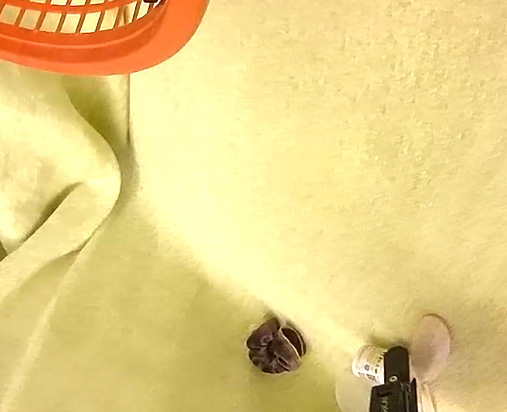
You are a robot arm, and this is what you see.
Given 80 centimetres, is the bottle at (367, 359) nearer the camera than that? Yes.
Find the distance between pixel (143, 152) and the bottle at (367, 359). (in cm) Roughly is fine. ~32 centimetres.
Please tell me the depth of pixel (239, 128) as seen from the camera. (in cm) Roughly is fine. ~40 centimetres.
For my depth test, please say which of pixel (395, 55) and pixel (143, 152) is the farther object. Pixel (143, 152).
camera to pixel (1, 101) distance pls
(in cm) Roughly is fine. ~39 centimetres.
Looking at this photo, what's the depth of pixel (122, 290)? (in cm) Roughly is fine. ~58 centimetres.
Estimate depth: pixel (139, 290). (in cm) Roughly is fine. ~58 centimetres.
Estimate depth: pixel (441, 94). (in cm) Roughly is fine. ~25 centimetres.
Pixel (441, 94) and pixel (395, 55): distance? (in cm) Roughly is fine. ~3 centimetres.
